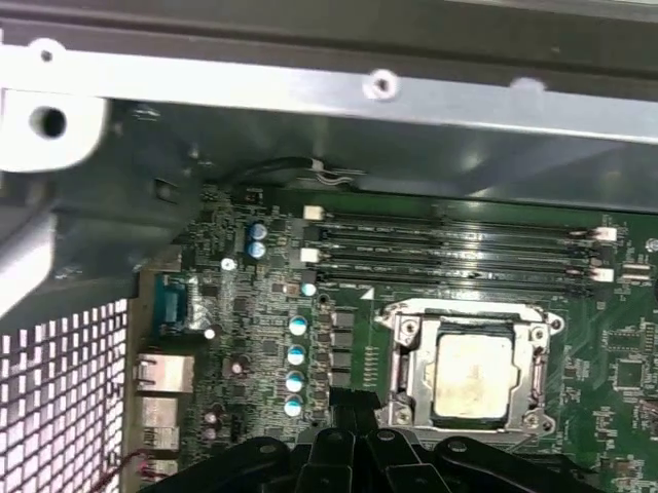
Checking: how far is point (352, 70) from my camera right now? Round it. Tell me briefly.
Around 6 cm.
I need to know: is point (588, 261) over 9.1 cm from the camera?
Yep.
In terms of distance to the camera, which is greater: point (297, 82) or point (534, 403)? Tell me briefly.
Point (534, 403), by depth.
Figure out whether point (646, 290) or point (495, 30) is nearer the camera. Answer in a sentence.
Point (495, 30) is the nearer one.
